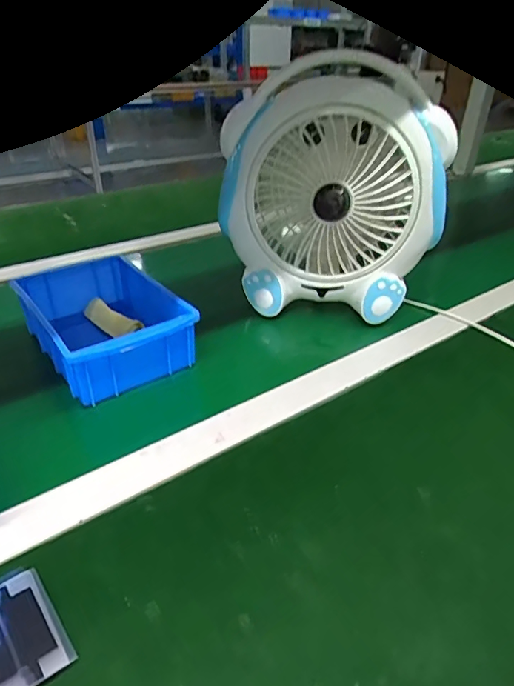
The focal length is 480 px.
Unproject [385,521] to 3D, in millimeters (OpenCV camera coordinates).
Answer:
(96, 133, 357)

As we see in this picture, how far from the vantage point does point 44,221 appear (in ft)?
3.006

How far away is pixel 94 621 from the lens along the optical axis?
0.932 ft

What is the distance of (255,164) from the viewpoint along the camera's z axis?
535mm

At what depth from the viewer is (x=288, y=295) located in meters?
0.606

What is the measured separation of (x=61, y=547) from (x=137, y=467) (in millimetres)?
81

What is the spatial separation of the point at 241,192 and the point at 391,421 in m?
0.305

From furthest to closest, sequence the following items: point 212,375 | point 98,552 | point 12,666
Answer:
point 212,375
point 98,552
point 12,666

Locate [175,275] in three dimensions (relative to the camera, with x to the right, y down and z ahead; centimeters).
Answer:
(-12.8, -10.5, 75.2)

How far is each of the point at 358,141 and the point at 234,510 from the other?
393mm

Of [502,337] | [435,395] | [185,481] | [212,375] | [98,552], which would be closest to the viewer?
[98,552]

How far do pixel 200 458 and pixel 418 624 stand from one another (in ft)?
0.644

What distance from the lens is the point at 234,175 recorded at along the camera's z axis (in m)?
0.555

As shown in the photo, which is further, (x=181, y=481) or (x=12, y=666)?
(x=181, y=481)

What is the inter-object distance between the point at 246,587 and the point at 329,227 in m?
0.383

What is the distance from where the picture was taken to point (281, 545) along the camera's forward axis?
13.20 inches

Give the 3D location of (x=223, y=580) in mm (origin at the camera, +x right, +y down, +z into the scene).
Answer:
(-22, 154, 311)

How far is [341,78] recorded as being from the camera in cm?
47.9

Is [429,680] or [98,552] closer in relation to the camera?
[429,680]

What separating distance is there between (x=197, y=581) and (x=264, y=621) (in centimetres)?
5.0

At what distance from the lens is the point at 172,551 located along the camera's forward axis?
33.0 cm

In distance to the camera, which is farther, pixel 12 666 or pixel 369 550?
pixel 369 550

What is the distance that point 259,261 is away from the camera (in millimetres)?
590
